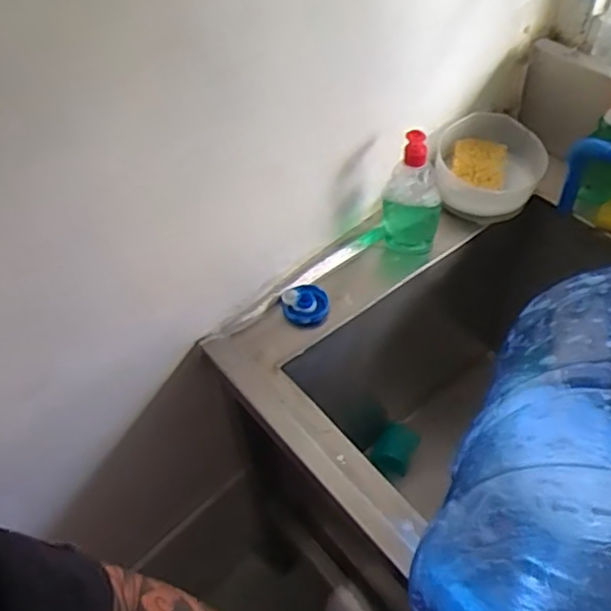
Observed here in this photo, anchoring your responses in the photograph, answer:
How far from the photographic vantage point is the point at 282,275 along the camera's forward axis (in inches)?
30.78

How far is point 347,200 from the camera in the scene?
0.80 m

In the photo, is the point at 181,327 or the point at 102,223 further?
the point at 181,327

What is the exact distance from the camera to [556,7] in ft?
2.88

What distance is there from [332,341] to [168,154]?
31.8cm

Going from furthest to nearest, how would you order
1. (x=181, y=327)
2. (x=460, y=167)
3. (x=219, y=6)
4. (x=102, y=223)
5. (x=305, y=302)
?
(x=460, y=167)
(x=305, y=302)
(x=181, y=327)
(x=219, y=6)
(x=102, y=223)

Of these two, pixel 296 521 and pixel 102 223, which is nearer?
pixel 102 223

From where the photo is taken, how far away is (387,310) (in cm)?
82.1

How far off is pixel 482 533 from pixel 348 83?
1.691ft

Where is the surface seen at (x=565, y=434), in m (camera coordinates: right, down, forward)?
(0.172, 0.085, 0.422)

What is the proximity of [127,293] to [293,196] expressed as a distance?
0.22 m

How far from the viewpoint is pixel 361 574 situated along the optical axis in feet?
3.04

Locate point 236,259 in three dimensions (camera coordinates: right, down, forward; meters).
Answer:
(-0.076, -0.051, 0.701)

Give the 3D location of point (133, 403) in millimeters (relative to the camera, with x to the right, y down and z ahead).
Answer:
(-191, 109, 712)

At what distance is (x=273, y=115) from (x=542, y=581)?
452mm

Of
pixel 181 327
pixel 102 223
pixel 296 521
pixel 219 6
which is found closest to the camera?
pixel 102 223

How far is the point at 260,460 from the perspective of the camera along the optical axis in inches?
38.71

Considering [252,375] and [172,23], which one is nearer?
[172,23]

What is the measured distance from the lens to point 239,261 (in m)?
0.71

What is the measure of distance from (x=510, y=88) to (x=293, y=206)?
0.41 meters

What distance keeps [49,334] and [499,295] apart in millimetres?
604

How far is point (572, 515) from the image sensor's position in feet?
1.19

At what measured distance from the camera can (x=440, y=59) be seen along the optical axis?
0.76 m
